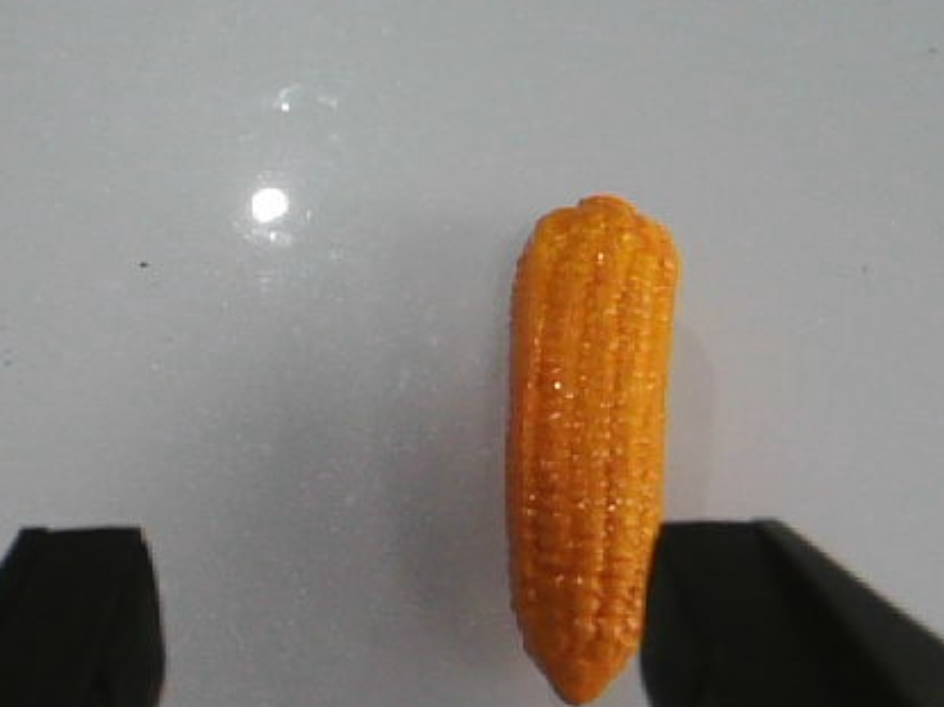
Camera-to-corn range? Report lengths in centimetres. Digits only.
30.8
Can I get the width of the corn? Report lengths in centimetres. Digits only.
4.0
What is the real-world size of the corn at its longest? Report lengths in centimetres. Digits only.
13.7
